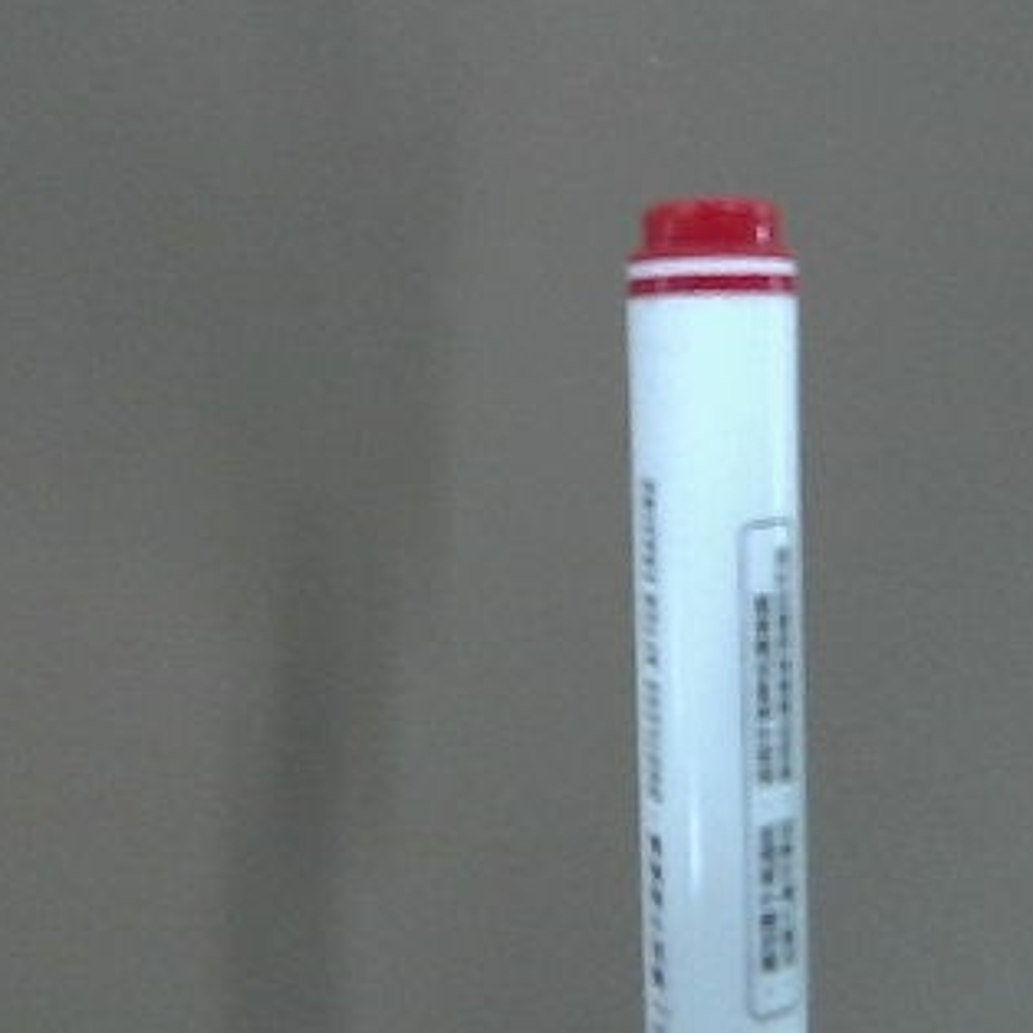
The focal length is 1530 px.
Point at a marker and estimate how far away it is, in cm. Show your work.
Location: (715, 274)
Edge pixels: (640, 698), (801, 694)
Span in pixels = sqrt((801 - 640)**2 + (698 - 694)**2) = 161 px
Actual span ~ 1.4 cm
Distance = focal length * actual span / span in pixels = 1530 * 1.4 / 161 = 13.3 cm
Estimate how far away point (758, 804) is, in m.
0.128
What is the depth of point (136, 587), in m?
0.234
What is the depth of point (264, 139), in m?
0.235
